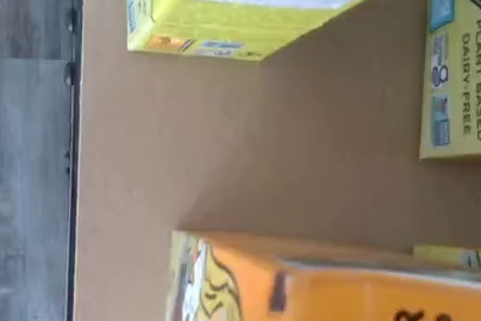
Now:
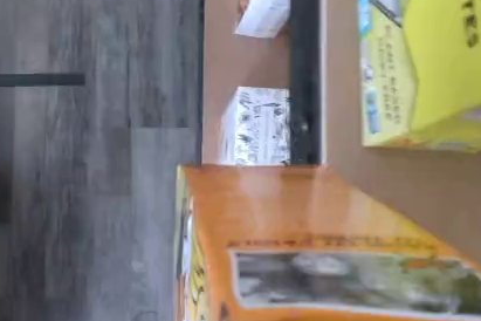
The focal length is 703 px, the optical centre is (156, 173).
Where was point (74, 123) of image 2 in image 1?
out of view
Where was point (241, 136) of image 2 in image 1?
hidden
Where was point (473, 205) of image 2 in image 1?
[258, 122]
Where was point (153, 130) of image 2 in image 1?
[23, 61]
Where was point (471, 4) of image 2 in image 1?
out of view
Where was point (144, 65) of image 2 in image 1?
out of view
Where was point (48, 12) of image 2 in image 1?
out of view
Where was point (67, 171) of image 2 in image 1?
out of view
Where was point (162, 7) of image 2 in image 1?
out of view
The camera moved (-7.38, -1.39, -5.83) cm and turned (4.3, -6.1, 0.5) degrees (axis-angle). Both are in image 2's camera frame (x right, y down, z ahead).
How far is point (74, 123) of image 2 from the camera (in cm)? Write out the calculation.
Same point in image 1: out of view, so can't triangulate
Depth: about 103.2 cm
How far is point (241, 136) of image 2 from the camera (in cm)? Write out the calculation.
Same point in image 1: hidden, so can't triangulate
Depth: about 76.5 cm
